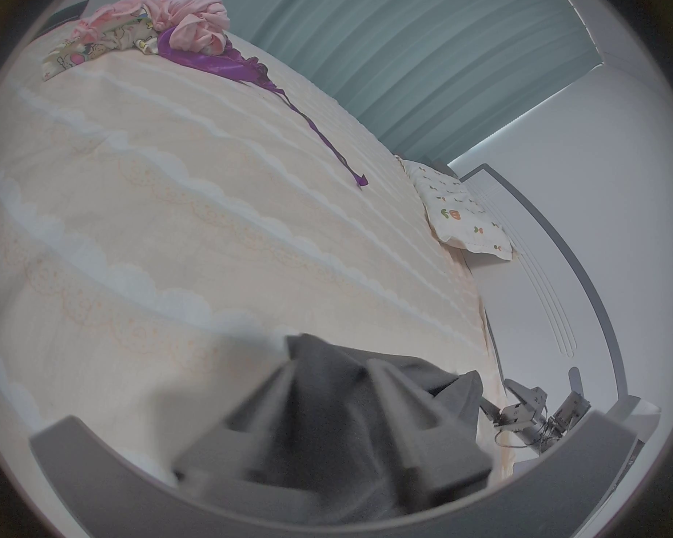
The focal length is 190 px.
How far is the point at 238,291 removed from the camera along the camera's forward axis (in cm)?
9.5

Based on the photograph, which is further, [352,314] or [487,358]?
[487,358]

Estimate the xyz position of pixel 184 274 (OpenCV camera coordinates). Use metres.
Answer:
(-0.075, 0.003, 0.078)

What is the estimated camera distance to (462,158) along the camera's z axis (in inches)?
44.41

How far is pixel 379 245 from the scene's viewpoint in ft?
0.797

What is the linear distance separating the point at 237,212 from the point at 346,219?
125mm

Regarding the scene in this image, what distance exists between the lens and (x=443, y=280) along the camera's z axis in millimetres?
402

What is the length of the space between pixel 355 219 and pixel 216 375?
208 millimetres

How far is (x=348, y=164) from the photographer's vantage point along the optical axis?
1.036 ft

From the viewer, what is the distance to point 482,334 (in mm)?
511

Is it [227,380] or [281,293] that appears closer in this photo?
[227,380]

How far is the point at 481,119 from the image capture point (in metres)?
0.923

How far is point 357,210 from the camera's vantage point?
244mm

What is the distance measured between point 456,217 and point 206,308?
2.453ft

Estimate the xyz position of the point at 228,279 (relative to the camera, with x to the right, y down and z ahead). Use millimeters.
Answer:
(-58, 6, 93)

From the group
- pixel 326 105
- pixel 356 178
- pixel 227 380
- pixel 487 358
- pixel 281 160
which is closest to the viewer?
pixel 227 380

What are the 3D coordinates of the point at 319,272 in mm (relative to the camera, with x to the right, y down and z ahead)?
(-13, 3, 145)

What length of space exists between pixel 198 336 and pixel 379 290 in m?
0.163

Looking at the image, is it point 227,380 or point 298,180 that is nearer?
point 227,380

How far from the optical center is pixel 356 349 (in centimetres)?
13.6

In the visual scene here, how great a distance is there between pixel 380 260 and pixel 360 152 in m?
0.350

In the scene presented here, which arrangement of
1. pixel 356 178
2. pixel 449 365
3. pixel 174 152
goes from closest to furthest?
1. pixel 174 152
2. pixel 449 365
3. pixel 356 178

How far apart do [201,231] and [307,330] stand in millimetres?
87
